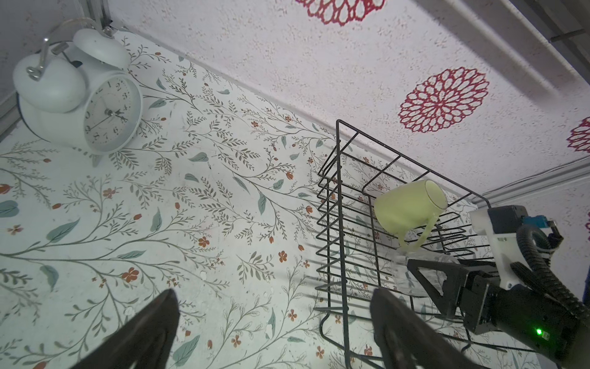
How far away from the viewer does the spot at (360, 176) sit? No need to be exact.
49 centimetres

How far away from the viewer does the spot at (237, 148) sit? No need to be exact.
38 centimetres

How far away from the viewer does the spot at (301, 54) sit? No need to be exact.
42 centimetres

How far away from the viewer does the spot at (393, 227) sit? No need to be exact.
42 centimetres

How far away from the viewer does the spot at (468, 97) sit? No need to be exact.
45 centimetres

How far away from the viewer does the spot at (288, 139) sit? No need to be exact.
44 centimetres

